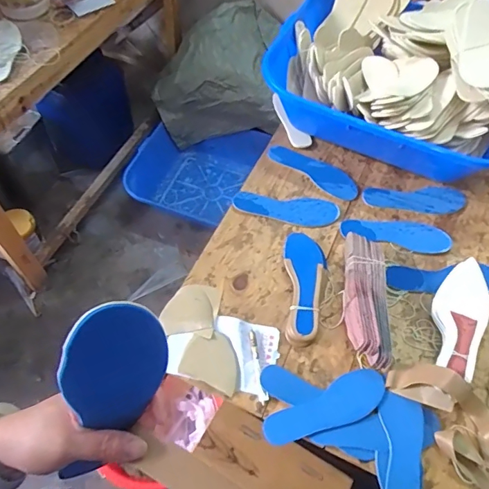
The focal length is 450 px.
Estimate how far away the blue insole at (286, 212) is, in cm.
101.2
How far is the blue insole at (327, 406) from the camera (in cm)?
77.0
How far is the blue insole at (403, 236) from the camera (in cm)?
98.1
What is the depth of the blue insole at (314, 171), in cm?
108.3
